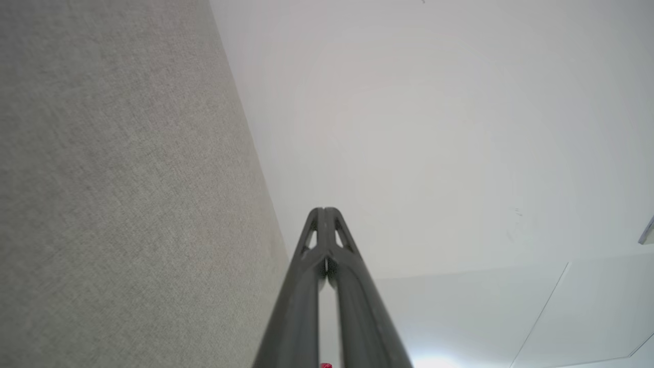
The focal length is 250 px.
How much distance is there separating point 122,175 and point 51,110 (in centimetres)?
5.0

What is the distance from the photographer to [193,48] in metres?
0.25

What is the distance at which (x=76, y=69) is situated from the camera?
13.5 centimetres

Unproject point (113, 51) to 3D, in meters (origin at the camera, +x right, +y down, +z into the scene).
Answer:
(-0.139, -0.081, 0.158)

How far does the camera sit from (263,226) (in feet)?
1.23

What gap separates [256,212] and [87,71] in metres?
0.25

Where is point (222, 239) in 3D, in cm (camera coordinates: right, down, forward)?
(-10.6, 6.5, 25.4)

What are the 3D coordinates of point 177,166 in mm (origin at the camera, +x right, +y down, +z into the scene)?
(-122, -7, 205)

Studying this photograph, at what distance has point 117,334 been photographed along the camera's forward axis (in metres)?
0.14

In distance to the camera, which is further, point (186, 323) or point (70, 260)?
point (186, 323)

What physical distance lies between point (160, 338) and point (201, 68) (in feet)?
0.80

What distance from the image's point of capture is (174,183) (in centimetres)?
20.0

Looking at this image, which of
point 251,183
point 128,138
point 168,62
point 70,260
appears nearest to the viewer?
point 70,260

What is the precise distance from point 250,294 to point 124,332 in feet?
0.53

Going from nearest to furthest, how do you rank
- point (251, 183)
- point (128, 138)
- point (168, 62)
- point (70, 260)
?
point (70, 260), point (128, 138), point (168, 62), point (251, 183)

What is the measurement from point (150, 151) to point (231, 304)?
0.17 metres

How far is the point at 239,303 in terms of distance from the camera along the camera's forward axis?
273mm

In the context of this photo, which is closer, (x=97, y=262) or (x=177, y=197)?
(x=97, y=262)

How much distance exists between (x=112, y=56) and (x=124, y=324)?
0.17 meters

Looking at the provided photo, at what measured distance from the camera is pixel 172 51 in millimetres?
217

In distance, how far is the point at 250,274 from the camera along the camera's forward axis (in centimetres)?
30.9

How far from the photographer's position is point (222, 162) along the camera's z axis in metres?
0.27

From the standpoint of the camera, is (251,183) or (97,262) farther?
(251,183)
